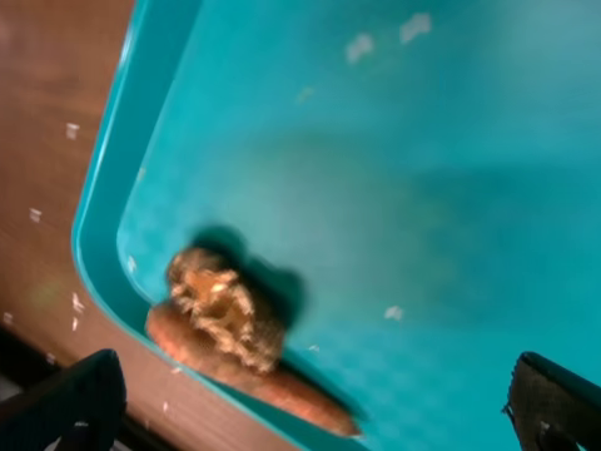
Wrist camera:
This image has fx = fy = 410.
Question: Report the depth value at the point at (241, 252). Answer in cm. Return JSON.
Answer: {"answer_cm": 19.9}

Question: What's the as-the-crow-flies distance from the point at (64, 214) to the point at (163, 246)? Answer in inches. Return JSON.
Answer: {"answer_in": 2.5}

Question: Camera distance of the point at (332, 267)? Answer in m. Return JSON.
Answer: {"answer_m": 0.187}

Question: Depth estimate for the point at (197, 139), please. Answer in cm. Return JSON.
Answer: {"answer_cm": 18.1}

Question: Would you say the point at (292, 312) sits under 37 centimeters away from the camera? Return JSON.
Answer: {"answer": true}

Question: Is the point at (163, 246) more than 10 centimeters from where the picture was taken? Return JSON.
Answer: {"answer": true}

